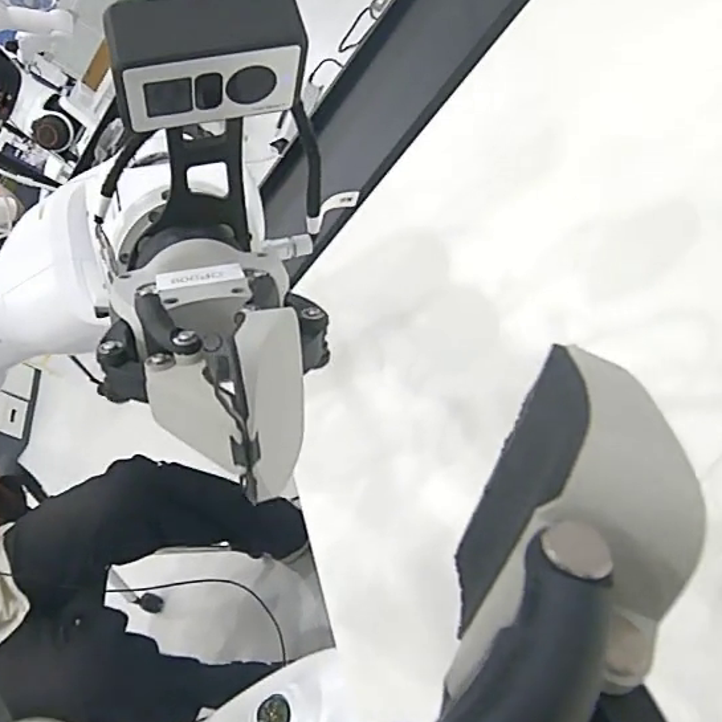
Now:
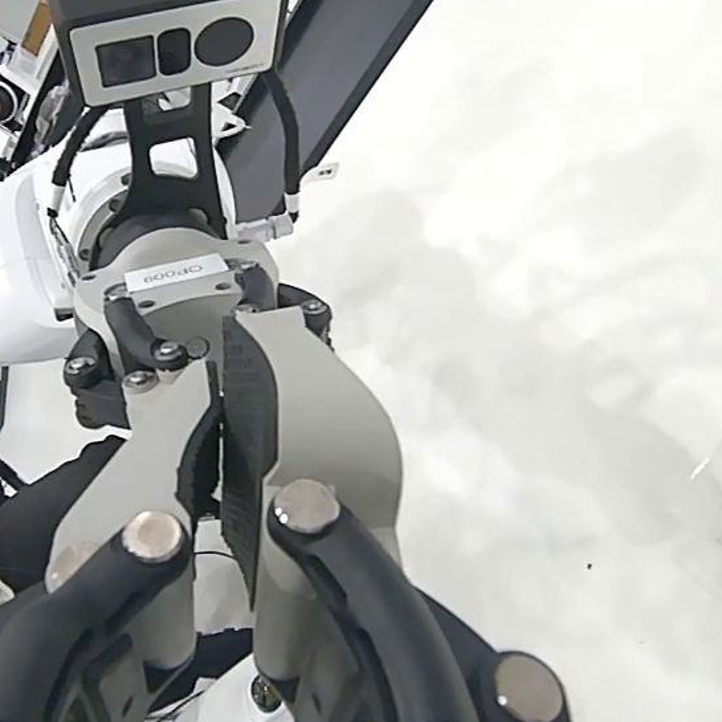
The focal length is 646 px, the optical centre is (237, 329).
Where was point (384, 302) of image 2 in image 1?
[407, 332]
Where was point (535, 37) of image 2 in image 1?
[572, 95]
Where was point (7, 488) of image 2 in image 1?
[30, 499]
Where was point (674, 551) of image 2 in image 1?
hidden
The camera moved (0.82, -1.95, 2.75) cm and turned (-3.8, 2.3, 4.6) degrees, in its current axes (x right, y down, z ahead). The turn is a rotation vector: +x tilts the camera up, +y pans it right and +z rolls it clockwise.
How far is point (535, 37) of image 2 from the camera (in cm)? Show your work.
In image 1: (572, 95)
Lens distortion: too large to triangulate
Depth: about 35.7 cm
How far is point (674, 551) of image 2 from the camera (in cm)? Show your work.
In image 1: hidden, so can't triangulate
Depth: about 22.8 cm
